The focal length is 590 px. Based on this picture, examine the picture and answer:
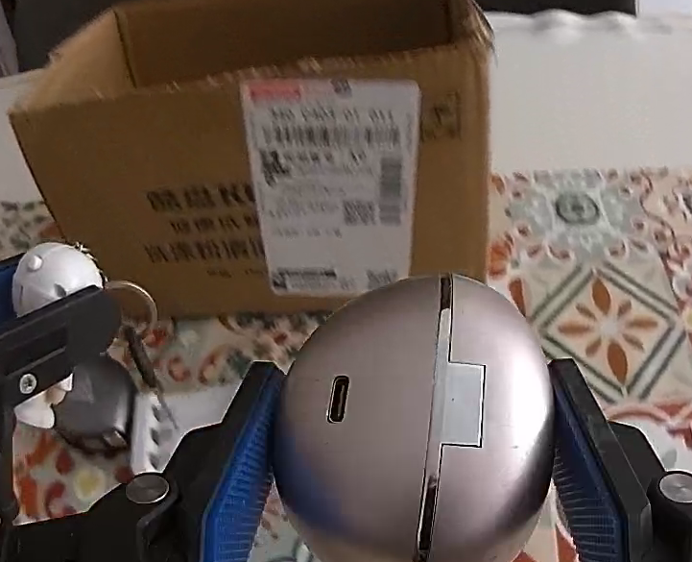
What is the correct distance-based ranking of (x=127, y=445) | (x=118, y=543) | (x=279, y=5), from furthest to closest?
(x=279, y=5), (x=127, y=445), (x=118, y=543)

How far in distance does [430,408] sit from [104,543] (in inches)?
2.19

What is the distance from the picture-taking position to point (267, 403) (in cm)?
11.0

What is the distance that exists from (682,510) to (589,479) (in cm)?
1.7

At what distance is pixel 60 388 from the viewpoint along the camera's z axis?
0.513 feet

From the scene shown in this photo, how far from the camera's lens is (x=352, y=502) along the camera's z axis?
0.092 metres

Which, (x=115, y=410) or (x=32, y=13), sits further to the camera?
(x=32, y=13)

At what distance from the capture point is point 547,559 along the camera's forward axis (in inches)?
9.07

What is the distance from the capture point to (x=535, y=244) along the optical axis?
0.361 metres

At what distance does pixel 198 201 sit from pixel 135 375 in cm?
12.1

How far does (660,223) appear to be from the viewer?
0.354m

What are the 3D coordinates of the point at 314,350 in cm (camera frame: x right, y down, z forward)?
(-0.6, 1.3, 11.1)

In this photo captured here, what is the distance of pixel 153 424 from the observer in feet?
0.968

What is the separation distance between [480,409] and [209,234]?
0.230 metres

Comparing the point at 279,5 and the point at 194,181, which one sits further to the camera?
the point at 279,5

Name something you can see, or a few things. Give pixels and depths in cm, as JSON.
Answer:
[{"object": "round silver case", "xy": [413, 436], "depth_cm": 9.4}, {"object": "white holder", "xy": [149, 434], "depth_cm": 29.0}, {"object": "box", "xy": [270, 136], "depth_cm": 25.6}]

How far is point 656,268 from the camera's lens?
0.329 metres

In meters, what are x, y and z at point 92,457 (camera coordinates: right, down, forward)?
(-0.143, 0.100, 0.300)
